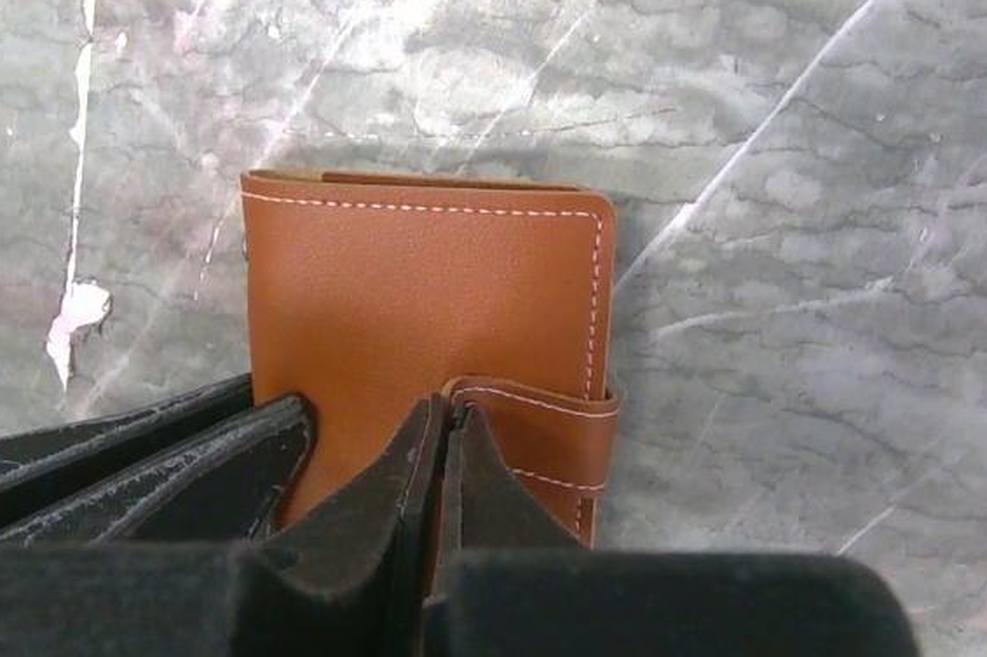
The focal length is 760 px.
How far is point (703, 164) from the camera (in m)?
0.147
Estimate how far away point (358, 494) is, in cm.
9.6
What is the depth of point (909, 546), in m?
0.163
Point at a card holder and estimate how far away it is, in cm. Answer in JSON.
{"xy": [429, 279], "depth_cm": 15.1}
